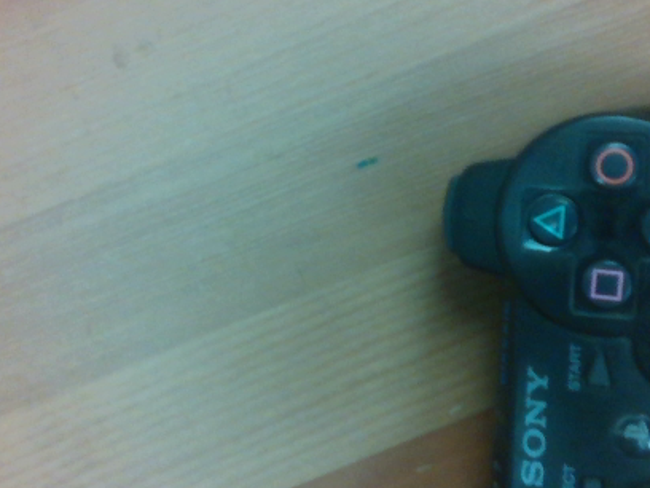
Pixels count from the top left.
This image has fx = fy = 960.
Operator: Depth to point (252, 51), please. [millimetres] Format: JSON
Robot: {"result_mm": 238}
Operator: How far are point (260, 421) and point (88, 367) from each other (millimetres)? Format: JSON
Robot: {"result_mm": 45}
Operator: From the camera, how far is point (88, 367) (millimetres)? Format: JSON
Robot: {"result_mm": 243}
